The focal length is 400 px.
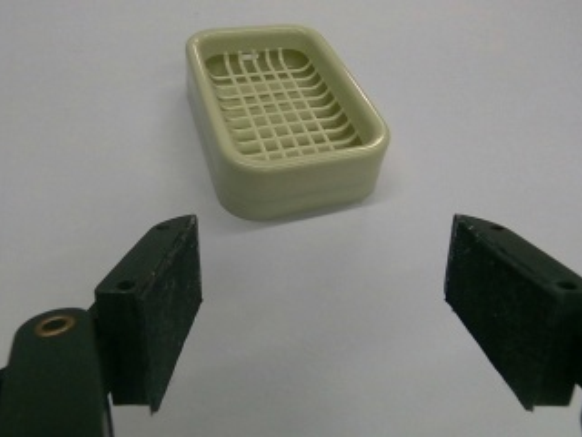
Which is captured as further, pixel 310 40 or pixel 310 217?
pixel 310 40

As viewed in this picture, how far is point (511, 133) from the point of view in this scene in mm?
258

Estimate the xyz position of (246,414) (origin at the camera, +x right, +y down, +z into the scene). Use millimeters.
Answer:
(-16, 69, 139)

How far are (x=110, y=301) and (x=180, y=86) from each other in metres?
0.212

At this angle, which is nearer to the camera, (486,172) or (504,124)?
(486,172)

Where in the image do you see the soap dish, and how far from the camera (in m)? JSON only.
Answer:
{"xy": [288, 117], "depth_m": 0.221}

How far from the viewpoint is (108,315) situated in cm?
6.7

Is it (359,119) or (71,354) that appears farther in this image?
(359,119)

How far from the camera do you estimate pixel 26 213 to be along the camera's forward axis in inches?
7.03

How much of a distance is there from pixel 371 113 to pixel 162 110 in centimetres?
12.3

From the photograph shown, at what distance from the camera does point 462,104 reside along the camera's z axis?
0.272 metres

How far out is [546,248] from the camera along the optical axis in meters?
0.202

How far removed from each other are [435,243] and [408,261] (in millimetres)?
20

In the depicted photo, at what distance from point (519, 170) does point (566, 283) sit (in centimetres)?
19.2

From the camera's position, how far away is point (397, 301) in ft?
0.569

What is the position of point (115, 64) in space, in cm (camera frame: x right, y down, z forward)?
(-11.6, -10.2, 25.7)

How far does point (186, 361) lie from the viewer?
0.483 ft

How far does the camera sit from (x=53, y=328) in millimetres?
66
